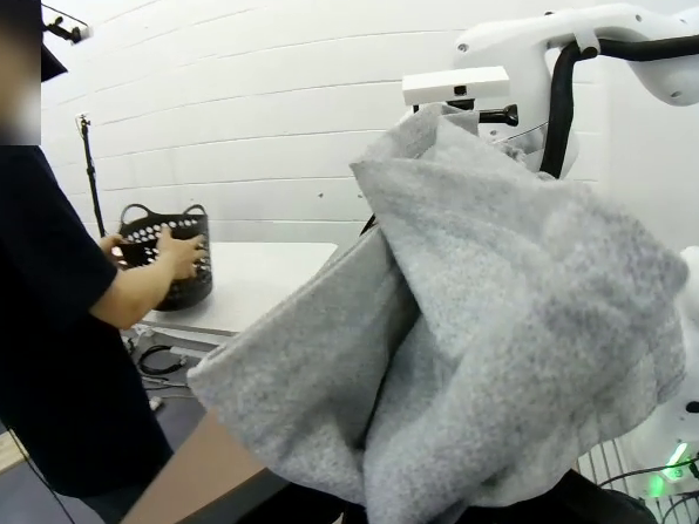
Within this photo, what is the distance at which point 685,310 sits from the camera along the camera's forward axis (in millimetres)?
521

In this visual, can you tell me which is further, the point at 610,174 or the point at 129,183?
the point at 129,183

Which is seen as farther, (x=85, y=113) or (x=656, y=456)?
(x=85, y=113)

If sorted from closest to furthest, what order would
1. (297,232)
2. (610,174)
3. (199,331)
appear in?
1. (199,331)
2. (610,174)
3. (297,232)

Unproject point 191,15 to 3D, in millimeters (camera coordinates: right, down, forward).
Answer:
(-724, -1133, 1627)

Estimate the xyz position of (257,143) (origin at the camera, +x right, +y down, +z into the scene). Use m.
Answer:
(-0.398, -0.513, 1.760)

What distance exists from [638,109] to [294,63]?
140.5cm

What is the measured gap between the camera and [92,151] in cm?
201.2

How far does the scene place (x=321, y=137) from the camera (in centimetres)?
168.5

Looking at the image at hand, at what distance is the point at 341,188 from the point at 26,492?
2.00 metres

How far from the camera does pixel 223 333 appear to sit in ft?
3.03

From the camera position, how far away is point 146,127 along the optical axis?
187.1 cm

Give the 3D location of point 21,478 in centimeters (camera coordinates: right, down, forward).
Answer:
(-153.5, 101.7, 135.7)

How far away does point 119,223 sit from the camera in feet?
6.96

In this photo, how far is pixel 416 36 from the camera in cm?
148.1

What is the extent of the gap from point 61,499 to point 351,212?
179.3cm

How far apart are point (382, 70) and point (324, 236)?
0.74 meters

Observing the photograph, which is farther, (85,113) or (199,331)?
(85,113)

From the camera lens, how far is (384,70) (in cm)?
155.0

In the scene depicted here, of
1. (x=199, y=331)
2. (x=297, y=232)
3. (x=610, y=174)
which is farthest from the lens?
(x=297, y=232)

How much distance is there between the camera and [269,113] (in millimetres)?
1703

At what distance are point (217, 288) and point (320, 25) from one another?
45.07 inches

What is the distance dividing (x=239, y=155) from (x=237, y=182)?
0.406ft
